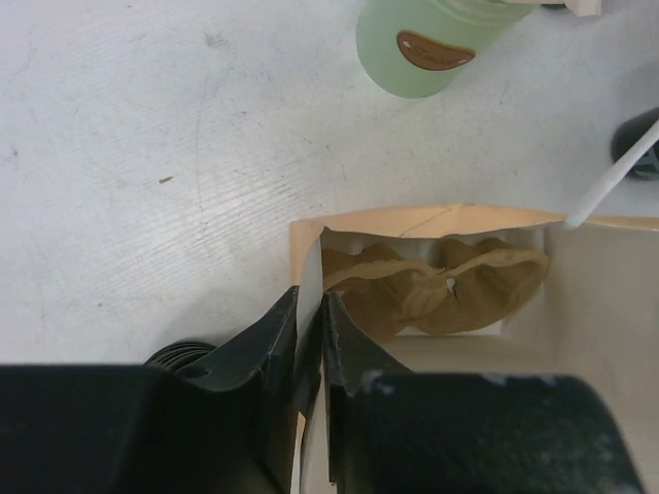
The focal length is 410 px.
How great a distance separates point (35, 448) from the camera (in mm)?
30

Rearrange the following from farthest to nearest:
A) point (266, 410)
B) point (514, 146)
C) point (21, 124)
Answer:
point (514, 146) > point (21, 124) > point (266, 410)

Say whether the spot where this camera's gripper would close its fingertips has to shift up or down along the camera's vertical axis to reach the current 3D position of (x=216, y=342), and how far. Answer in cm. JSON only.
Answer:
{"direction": "down", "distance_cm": 6.5}

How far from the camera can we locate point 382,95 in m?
0.375

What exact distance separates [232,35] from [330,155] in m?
0.136

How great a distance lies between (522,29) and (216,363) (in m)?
0.444

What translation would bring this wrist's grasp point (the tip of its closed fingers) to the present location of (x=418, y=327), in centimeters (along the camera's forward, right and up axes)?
(16.7, 7.6, -4.2)

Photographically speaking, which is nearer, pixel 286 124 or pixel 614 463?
pixel 614 463

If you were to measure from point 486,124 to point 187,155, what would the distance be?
0.281 meters

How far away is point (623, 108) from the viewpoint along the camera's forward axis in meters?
0.406

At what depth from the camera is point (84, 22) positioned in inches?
13.39

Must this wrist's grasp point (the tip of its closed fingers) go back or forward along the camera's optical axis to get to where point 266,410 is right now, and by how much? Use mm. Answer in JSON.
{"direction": "back", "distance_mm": 78}

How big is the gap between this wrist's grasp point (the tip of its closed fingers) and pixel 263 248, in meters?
0.226

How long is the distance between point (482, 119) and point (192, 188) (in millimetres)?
280

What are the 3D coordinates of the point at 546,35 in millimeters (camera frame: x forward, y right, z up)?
(392, 215, 212)

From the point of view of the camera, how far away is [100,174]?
0.347 meters

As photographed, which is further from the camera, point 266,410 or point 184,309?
point 184,309

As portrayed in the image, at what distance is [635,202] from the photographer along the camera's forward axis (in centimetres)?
41.3

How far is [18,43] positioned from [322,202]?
0.942 ft

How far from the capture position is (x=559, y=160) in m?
0.400

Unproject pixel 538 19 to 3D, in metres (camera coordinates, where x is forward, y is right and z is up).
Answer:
(0.390, 0.206, 0.227)

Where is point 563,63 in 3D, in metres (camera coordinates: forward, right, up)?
(0.395, 0.234, 0.186)

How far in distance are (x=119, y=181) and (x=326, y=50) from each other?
8.59 inches

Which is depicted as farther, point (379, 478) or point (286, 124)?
point (286, 124)

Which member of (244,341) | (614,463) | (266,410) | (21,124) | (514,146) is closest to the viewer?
(614,463)

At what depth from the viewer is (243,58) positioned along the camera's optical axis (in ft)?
1.175

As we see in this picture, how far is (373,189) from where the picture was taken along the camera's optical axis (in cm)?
37.8
